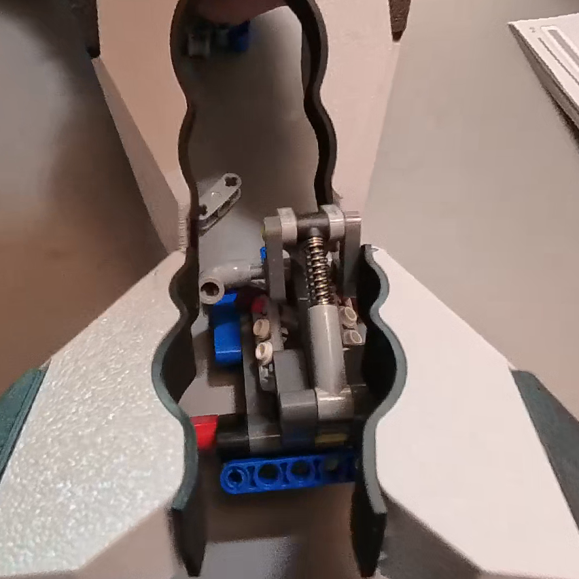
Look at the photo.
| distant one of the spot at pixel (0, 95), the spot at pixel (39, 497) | the spot at pixel (0, 95) |
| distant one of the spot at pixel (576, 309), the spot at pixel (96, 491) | the spot at pixel (576, 309) |
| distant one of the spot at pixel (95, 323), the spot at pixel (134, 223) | the spot at pixel (134, 223) |
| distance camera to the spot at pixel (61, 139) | 207 mm |
